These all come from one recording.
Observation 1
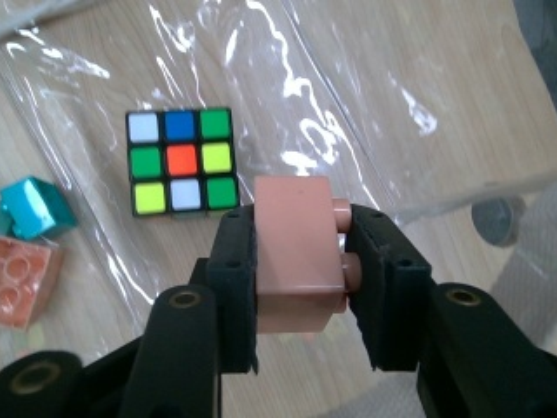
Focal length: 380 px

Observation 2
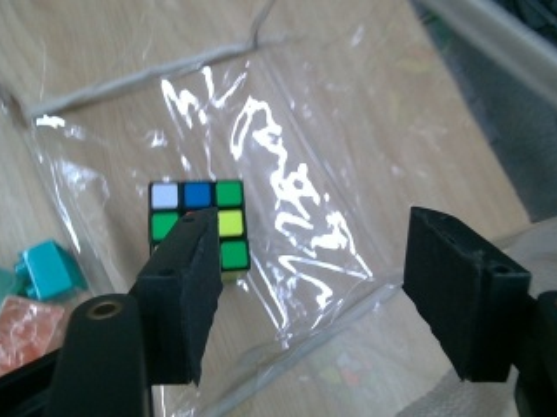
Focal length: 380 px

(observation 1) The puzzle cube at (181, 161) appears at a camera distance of 20 cm.
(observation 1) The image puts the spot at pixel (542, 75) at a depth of 31 cm.
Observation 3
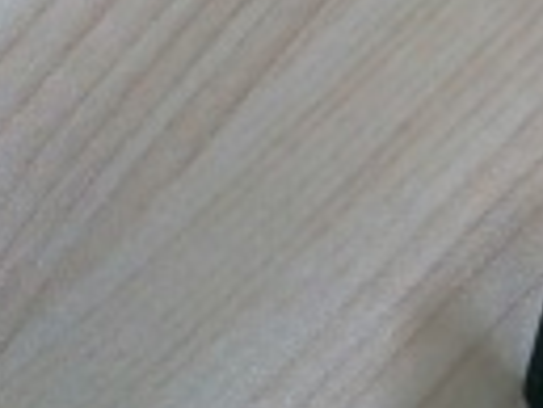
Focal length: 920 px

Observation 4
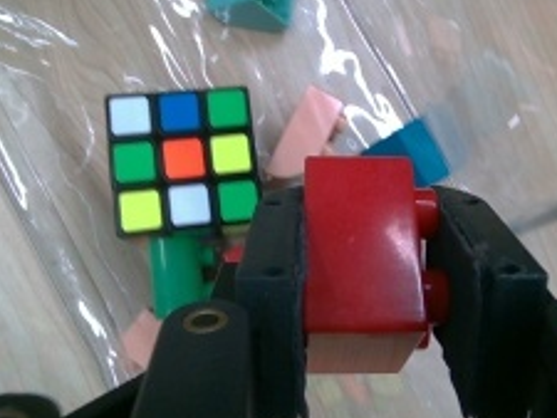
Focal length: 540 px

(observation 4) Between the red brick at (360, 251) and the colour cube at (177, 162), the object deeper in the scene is the colour cube.
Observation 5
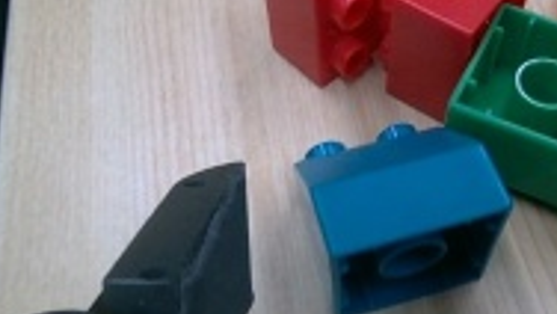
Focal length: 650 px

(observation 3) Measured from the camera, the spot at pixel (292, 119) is 11 cm away.
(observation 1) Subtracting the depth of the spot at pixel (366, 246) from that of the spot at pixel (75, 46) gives 16 cm.
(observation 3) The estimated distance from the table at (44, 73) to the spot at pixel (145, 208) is 2 cm.
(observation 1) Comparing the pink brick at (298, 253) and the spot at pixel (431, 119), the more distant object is the spot at pixel (431, 119).
